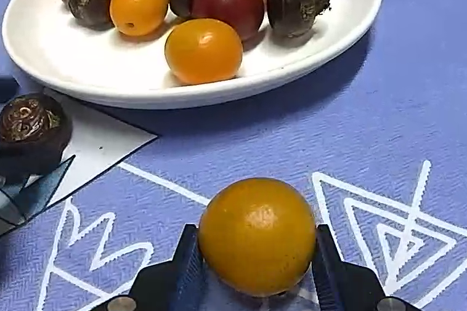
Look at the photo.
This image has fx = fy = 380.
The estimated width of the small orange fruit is 0.035 meters.
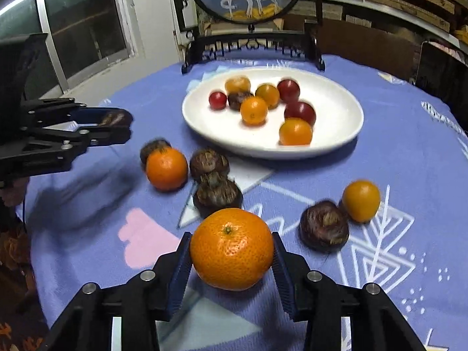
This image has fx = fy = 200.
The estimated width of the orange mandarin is 0.043 meters.
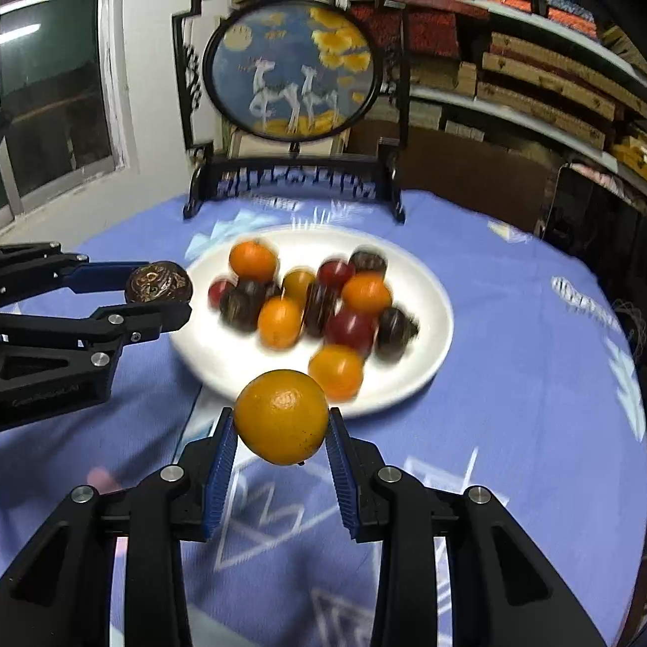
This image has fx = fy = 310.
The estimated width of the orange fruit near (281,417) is 0.035 meters.
